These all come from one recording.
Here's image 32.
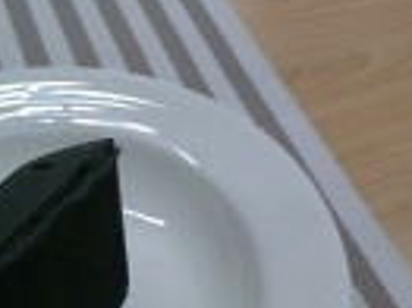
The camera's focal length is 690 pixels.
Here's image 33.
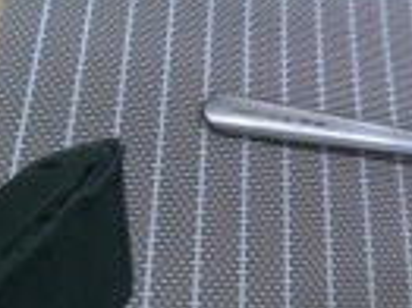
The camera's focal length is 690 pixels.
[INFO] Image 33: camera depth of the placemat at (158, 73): 22 cm
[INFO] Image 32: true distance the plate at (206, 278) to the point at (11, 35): 18 cm
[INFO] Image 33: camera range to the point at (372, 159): 22 cm
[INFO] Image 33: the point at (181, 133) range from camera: 21 cm
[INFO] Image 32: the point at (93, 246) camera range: 9 cm
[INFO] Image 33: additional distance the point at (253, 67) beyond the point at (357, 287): 3 cm
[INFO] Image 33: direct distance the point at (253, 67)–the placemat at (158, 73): 3 cm
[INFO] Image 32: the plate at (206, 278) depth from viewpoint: 26 cm
